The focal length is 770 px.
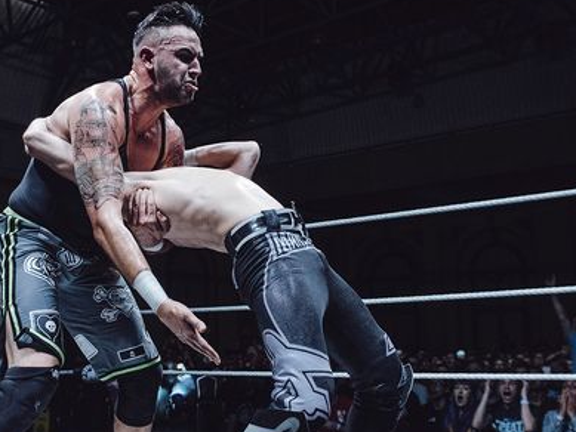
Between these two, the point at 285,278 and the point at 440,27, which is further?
the point at 440,27

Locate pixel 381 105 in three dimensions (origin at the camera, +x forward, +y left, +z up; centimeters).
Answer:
(1289, -155, 185)

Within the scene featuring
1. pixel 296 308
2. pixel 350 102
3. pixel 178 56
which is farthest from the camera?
pixel 350 102

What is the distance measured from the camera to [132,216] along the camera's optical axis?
5.72 feet

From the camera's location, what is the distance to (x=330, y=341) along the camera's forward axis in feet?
5.84

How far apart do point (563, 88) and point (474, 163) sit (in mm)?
1648

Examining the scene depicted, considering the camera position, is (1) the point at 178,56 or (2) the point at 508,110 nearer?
(1) the point at 178,56

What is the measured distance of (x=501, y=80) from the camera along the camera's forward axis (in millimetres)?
11709

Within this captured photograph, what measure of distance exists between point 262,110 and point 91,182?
1147 cm

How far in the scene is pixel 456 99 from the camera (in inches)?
477

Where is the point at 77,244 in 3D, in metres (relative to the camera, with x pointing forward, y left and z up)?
(2.11, 0.59, -0.08)

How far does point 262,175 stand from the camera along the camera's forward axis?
14271 millimetres

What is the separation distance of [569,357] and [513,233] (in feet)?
21.5

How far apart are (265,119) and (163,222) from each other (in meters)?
12.5

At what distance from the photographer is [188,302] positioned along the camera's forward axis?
14.3 meters

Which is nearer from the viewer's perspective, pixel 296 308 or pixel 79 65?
pixel 296 308

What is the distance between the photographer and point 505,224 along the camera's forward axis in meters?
12.7

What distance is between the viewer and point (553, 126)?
443 inches

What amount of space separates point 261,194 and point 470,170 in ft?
34.4

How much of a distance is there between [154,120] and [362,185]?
36.2 ft

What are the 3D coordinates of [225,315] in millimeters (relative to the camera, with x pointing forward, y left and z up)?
(14985, 1220, -1937)

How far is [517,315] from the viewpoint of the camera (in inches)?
489

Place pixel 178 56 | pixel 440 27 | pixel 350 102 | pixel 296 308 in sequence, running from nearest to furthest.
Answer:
pixel 296 308, pixel 178 56, pixel 440 27, pixel 350 102
